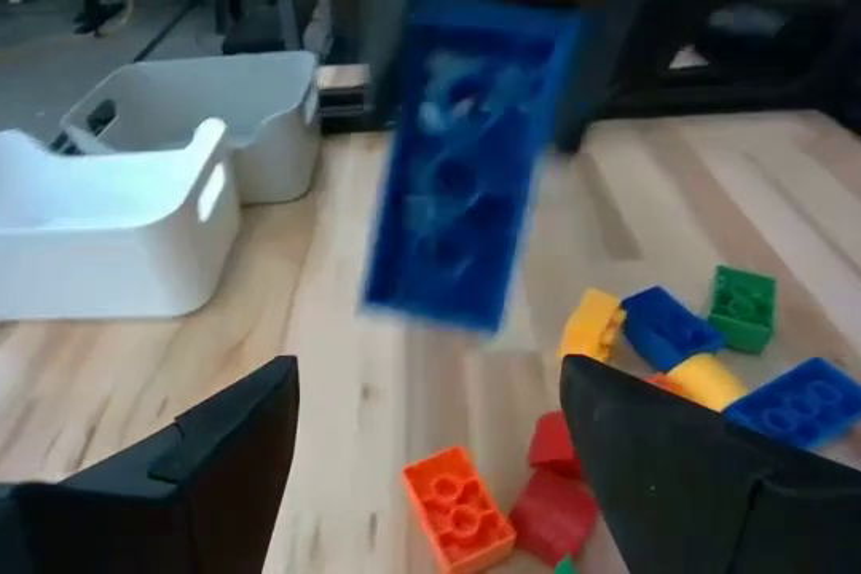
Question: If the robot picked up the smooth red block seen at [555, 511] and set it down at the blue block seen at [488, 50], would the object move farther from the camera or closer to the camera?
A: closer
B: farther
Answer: A: closer

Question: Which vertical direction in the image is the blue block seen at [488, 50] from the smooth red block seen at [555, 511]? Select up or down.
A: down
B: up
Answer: B: up

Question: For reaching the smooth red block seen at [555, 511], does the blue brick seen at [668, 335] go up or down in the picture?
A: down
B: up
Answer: A: down

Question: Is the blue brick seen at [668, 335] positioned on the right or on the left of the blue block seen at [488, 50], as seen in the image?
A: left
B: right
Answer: B: right

